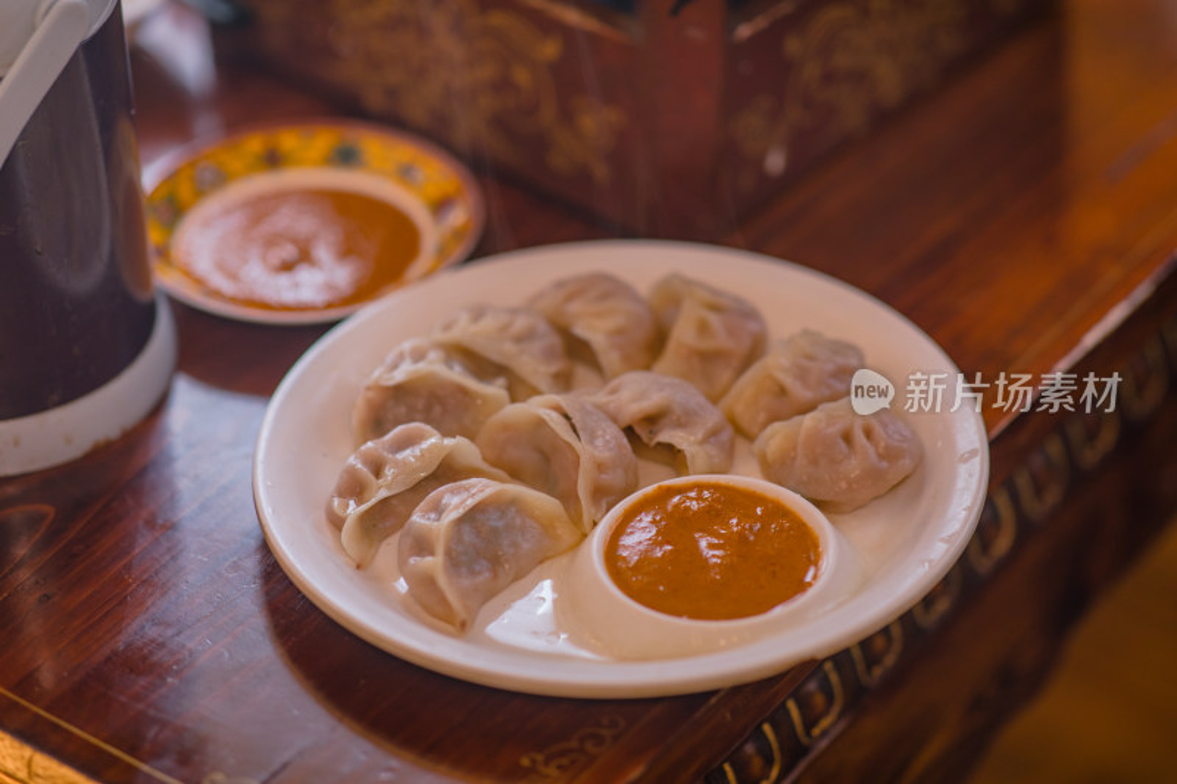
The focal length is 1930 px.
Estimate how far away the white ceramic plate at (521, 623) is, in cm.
69.2
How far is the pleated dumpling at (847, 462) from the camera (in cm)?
69.8
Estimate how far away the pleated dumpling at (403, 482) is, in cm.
69.9
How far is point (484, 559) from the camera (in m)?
0.674
